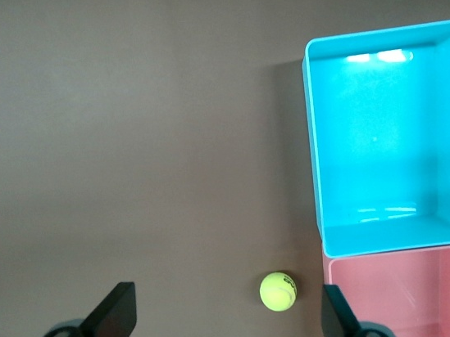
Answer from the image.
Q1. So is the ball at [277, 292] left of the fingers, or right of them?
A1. right

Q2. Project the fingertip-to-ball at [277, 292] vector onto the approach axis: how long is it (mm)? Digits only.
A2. 352

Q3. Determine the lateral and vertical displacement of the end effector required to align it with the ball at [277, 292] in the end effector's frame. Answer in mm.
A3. right: 56; down: 179

